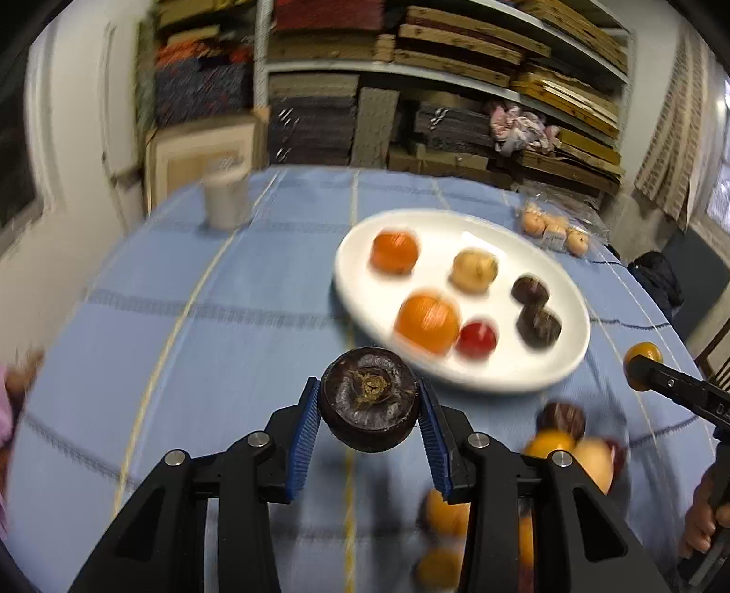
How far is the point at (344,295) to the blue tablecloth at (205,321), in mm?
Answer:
131 millimeters
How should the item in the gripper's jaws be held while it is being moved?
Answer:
Gently but firmly, without squeezing hard.
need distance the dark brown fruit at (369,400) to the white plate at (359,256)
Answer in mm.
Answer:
196 millimeters
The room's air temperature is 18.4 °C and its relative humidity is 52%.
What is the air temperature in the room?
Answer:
18.4 °C
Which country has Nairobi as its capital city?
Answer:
Nairobi is the capital of Kenya.
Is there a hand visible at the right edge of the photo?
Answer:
Yes, part of a hand can be seen there.
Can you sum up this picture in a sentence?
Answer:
A black gripper holds a round dark brown item above a table with a blue cover, where more fruit-like items sit on and around a plate.
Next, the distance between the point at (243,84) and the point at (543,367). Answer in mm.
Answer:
1485 millimeters
